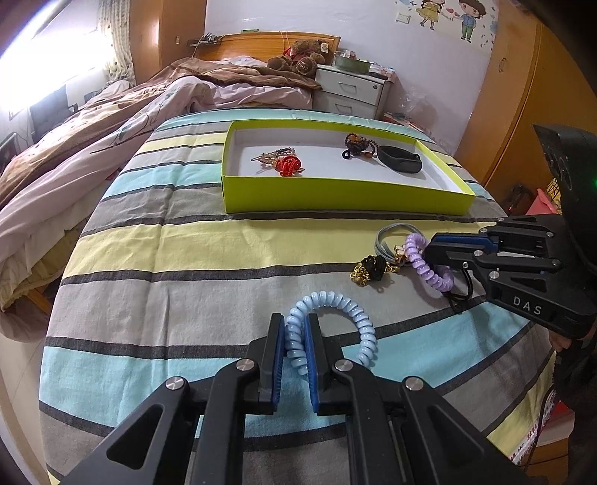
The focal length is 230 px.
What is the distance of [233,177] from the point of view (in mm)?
152

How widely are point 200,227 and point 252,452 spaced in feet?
0.499

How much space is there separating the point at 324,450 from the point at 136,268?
160 millimetres

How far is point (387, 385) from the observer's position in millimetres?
69

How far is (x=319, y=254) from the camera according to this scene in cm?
16.2

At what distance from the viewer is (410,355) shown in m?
0.120

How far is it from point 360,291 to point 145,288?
0.466 ft

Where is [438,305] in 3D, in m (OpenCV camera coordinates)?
(0.107, 0.033, 0.146)

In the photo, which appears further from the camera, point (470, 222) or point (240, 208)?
point (470, 222)

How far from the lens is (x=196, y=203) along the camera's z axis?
17.9 cm

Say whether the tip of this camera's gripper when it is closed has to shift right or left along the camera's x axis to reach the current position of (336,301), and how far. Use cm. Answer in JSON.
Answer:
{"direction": "right", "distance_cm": 2.4}

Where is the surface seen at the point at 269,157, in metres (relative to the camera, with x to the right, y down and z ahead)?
(-0.029, -0.113, 0.231)

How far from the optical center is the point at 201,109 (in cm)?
64.6

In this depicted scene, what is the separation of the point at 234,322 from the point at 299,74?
144.6 cm

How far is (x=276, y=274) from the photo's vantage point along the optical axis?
0.148m

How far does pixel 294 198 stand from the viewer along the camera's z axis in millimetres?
175

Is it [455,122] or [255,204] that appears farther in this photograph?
[455,122]

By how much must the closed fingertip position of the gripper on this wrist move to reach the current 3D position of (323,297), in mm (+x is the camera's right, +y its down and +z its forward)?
(17, -13, 5)

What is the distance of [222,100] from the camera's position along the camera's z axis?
2.316 feet

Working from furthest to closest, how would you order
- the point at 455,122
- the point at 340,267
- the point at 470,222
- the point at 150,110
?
1. the point at 455,122
2. the point at 150,110
3. the point at 470,222
4. the point at 340,267

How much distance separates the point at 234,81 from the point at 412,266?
106.9 cm

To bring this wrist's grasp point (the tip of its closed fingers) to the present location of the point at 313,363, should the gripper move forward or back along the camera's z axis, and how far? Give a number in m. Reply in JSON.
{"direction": "back", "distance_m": 0.053}

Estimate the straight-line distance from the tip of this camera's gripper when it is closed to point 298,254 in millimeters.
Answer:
49

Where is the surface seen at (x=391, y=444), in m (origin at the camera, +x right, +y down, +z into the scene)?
(0.024, 0.046, 0.040)

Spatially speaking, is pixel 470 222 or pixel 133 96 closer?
pixel 470 222

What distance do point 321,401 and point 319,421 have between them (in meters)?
0.047

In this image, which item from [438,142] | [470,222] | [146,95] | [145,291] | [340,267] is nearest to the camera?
[145,291]
